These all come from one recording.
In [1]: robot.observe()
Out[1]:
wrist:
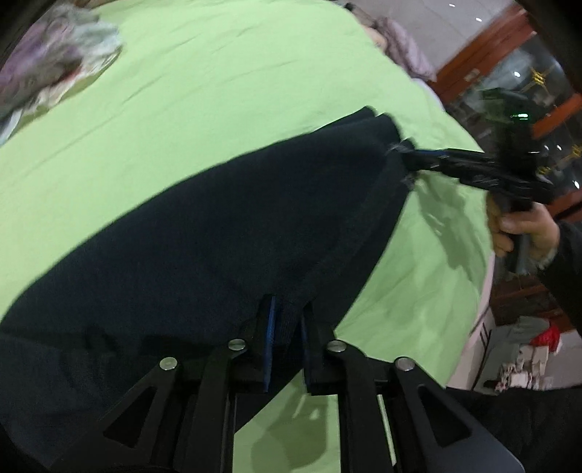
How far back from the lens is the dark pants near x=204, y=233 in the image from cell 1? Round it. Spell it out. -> Thirteen centimetres.
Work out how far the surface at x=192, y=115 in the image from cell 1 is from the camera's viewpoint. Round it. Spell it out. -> Sixteen centimetres.
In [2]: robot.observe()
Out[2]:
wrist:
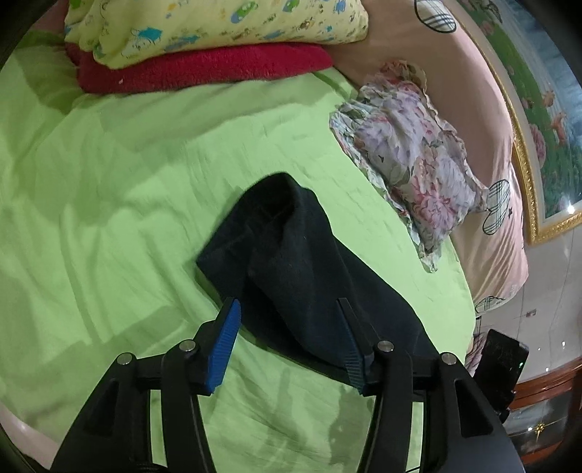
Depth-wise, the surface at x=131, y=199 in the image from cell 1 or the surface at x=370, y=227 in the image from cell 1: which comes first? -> The surface at x=131, y=199 in the image from cell 1.
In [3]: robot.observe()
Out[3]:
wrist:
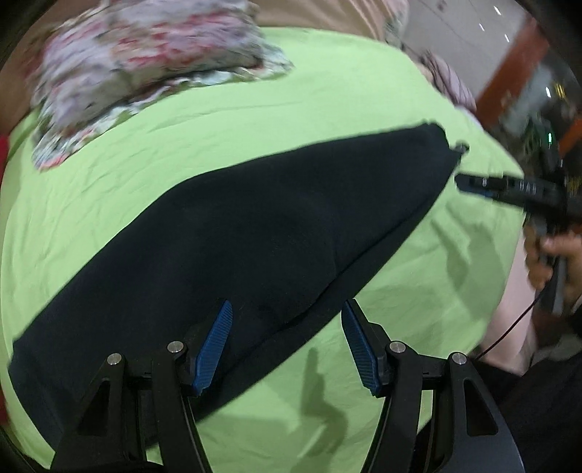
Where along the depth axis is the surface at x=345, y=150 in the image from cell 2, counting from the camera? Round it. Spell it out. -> Thirty-seven centimetres.
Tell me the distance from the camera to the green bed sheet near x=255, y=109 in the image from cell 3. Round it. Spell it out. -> Twenty-eight centimetres.
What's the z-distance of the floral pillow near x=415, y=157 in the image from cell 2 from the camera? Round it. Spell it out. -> Thirty-nine centimetres.
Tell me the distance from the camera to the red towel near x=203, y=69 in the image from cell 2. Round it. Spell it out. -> Eighteen centimetres.
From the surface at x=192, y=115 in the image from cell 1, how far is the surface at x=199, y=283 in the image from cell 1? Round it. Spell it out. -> Fourteen centimetres.
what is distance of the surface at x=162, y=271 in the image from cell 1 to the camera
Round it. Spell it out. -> Twelve centimetres.
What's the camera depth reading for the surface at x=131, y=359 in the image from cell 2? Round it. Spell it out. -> Six centimetres.
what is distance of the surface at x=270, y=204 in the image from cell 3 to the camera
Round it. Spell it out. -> Eighteen centimetres.
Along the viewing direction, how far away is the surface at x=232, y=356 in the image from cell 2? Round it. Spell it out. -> Sixteen centimetres.
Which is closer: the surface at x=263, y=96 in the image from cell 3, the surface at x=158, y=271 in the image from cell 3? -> The surface at x=158, y=271 in the image from cell 3.
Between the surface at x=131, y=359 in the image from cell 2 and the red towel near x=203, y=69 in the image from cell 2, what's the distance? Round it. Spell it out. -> Twenty-seven centimetres.
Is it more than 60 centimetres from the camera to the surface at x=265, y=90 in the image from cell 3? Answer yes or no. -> No.
